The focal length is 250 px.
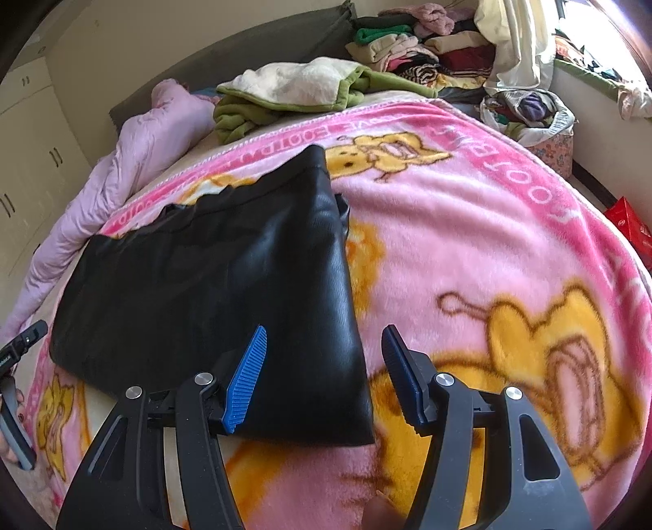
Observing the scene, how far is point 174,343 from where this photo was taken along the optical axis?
0.152 metres

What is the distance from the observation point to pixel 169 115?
0.720 meters

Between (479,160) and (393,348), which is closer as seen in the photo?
(393,348)

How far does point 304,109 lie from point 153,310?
0.693 m

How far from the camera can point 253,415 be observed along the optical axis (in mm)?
116

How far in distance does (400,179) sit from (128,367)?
33.3 cm

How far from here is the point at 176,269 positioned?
7.85 inches

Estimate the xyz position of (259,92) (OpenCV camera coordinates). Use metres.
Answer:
(-0.206, -0.557, 0.635)

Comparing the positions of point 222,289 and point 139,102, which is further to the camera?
point 139,102

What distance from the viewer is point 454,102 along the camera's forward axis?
3.429 ft

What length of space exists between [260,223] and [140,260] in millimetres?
165

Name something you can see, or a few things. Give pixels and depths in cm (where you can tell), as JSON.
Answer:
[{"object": "full basket", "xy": [530, 114]}, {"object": "pink cartoon blanket", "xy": [469, 245], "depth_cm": 18.3}]

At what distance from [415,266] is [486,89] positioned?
4.947ft

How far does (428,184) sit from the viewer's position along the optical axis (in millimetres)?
251

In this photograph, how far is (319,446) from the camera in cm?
11.5

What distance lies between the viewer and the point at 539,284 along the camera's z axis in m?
0.138

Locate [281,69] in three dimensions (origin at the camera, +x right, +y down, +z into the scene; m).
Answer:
(-0.159, -0.735, 0.706)

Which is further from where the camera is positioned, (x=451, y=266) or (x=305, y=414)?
(x=451, y=266)
